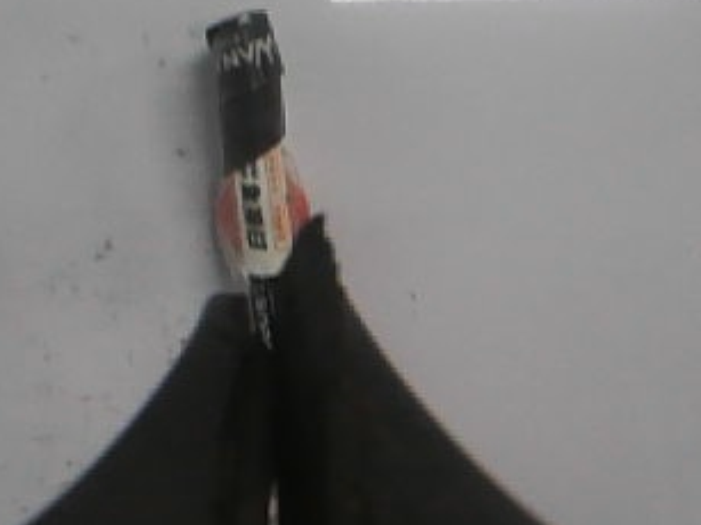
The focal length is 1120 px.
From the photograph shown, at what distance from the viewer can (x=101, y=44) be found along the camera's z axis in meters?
0.344

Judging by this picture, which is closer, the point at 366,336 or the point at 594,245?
the point at 366,336

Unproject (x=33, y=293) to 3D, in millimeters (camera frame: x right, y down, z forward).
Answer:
(-103, 10, 361)

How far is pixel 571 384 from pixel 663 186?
0.236 feet

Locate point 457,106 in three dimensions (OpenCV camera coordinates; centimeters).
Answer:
(3.4, -5.0, 35.8)

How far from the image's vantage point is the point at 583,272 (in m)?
0.375

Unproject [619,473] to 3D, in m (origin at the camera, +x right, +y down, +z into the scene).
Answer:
(0.089, 0.069, 0.393)

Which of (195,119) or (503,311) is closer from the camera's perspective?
(195,119)

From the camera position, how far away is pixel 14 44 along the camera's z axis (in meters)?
0.342

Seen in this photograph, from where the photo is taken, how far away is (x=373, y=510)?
81 mm

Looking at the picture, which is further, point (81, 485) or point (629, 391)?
point (629, 391)

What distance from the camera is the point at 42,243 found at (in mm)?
358

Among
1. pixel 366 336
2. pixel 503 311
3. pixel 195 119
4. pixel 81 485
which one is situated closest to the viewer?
pixel 81 485

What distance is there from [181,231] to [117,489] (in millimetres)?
280

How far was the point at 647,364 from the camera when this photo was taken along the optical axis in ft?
1.260

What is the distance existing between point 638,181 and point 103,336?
18.0 cm

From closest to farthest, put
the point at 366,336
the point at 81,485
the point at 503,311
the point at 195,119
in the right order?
the point at 81,485 < the point at 366,336 < the point at 195,119 < the point at 503,311

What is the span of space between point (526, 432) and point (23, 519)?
168 millimetres

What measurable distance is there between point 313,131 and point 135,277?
2.94 inches

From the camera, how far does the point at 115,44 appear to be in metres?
0.344

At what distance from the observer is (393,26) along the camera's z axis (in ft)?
1.148

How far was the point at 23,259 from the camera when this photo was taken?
358 millimetres
